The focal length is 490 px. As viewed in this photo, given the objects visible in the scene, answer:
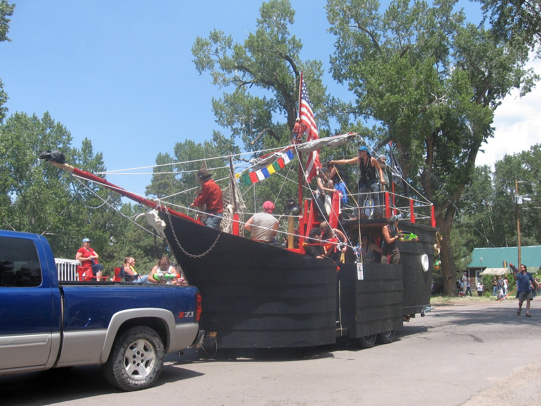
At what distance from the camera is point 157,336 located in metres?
6.16

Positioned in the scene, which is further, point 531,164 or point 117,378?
point 531,164

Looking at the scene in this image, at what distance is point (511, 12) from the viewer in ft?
53.8

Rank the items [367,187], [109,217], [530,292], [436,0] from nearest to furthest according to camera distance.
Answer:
[367,187]
[530,292]
[436,0]
[109,217]

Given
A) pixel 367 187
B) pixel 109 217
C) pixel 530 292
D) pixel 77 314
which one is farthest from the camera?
pixel 109 217

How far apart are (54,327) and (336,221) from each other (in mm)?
5654

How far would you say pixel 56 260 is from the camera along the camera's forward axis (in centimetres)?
1476

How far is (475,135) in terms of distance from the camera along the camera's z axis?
24344 millimetres

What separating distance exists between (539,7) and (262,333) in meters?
15.2

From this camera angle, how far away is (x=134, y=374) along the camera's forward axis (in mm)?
5973

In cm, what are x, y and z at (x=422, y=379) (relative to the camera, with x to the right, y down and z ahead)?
(204, 237, 654)

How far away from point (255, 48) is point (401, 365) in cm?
2304

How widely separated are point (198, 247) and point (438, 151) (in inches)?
873

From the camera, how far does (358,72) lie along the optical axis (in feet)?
81.9

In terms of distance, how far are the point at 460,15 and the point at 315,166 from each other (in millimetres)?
21982

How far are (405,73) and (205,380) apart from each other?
19.7 m

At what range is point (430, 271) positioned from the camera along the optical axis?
1167 cm

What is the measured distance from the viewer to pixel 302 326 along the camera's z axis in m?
7.56

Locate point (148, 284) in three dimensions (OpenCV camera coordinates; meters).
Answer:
(-1.73, 1.15, 6.91)

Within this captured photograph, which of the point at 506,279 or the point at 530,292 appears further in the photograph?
the point at 506,279

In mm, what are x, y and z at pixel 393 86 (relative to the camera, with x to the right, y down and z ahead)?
(5732, -5418, 22656)

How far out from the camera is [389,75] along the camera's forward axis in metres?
22.7

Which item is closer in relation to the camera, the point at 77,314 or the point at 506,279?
the point at 77,314
